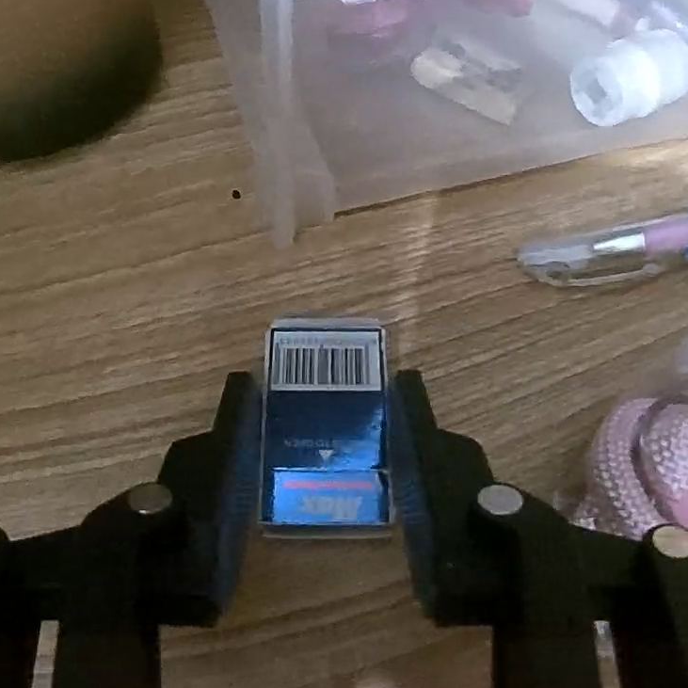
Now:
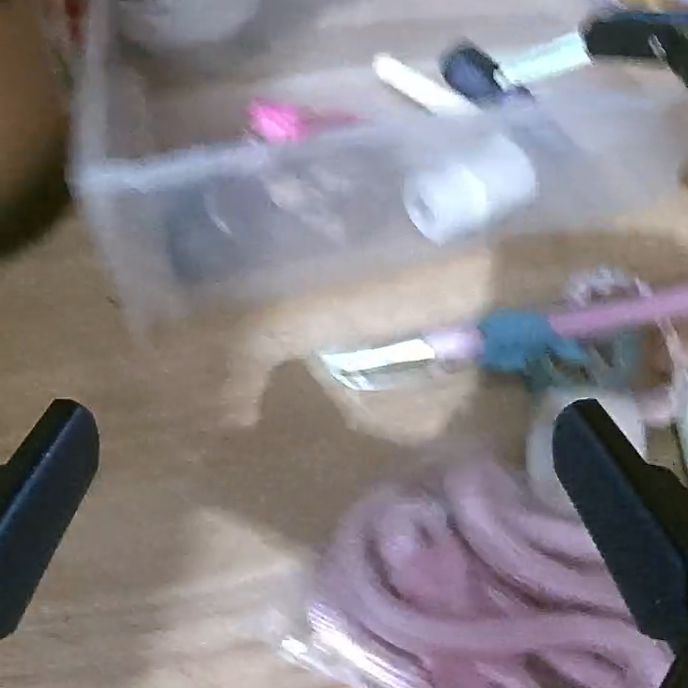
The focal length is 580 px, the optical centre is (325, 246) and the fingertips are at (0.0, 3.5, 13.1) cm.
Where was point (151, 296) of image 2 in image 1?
[298, 176]
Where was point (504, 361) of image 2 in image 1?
out of view
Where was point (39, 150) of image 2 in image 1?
[121, 13]
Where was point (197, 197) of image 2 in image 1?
[366, 43]
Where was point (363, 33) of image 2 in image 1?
out of view
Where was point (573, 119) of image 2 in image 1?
out of view
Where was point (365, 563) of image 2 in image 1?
[639, 489]
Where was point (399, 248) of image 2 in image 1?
[570, 137]
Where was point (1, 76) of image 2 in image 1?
out of view
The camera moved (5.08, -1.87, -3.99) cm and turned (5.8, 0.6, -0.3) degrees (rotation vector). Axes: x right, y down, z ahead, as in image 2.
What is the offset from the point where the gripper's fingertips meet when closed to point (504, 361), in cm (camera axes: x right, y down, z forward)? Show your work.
Match in image 1: out of view, so can't triangulate
Estimated depth ≈ 17.8 cm
Right of the camera ≈ 5.7 cm
Down from the camera ≈ 3.7 cm
From the fingertips = (right, down, depth) - fingertips = (5.7, 3.7, 17.8) - (0.0, 3.5, 13.1) = (5.7, 0.2, 4.7) cm
Between the fingers? no
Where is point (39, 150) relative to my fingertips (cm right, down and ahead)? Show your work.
Match in image 1: (121, 13)
Lens distortion: too large to triangulate
Estimated depth ≈ 21.2 cm
Right of the camera ≈ -11.6 cm
Down from the camera ≈ -3.9 cm
From the fingertips = (right, down, depth) - fingertips = (-11.6, -3.9, 21.2) - (0.0, 3.5, 13.1) = (-11.6, -7.4, 8.1) cm
Between the fingers? no
